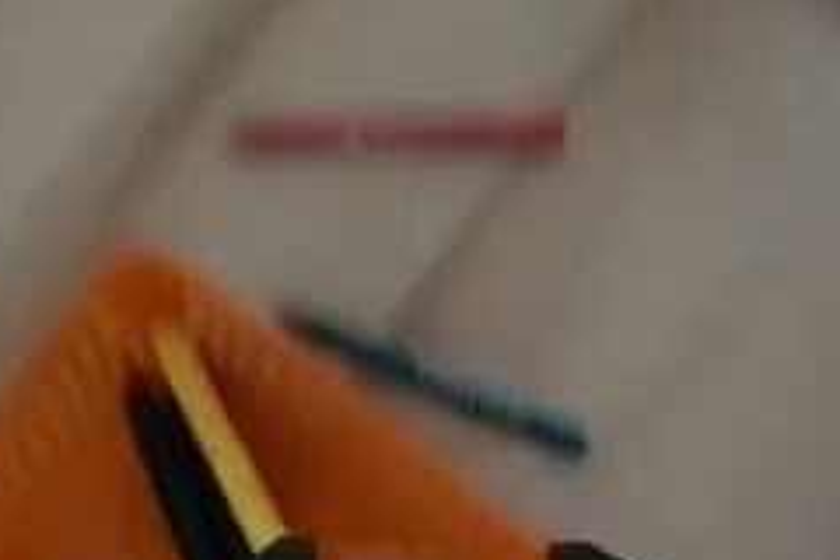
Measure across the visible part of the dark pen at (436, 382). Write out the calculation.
Physical size: about 8.9 cm
Edges: (278, 314), (590, 448)
Size in the image = sqrt((590 - 278)^2 + (448 - 314)^2) = 340 px
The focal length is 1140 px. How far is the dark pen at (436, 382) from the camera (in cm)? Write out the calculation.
Distance from the camera = focal length * physical size / size in the image = 1140 * 8.9 / 340 = 29.8 cm
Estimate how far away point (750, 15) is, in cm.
30.6
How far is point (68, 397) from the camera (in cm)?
25.9
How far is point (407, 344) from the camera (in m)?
0.30
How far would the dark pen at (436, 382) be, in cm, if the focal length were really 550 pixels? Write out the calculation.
Distance from the camera = focal length * physical size / size in the image = 550 * 8.9 / 340 = 14.4 cm
